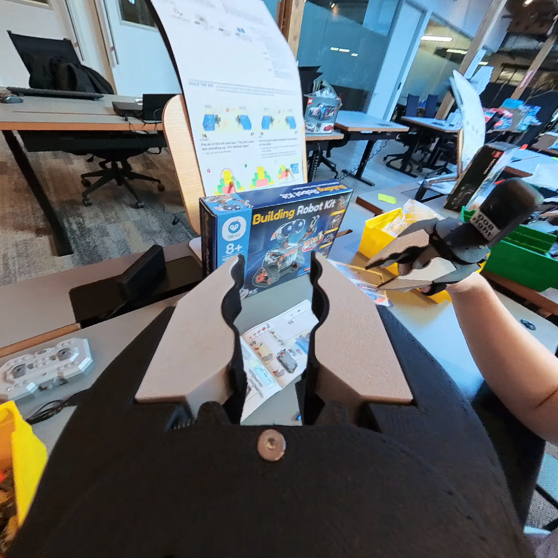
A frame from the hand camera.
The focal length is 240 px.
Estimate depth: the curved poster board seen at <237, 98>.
It's about 0.429 m away.
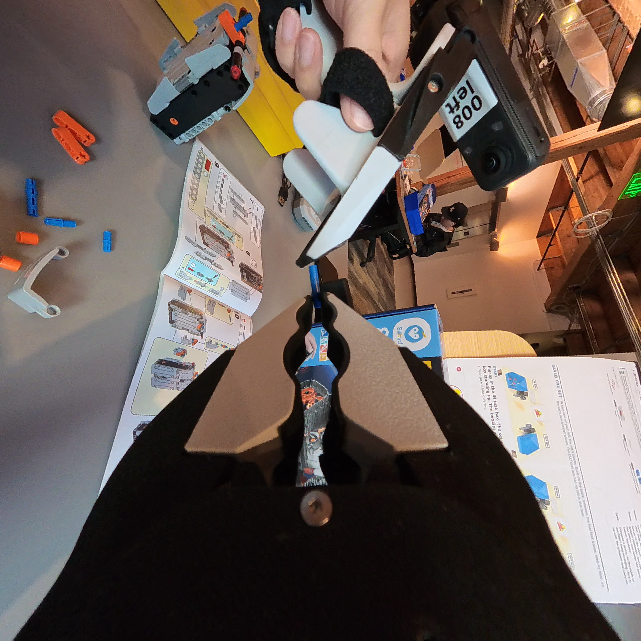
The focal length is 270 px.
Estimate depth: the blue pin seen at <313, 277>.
It's about 0.145 m away.
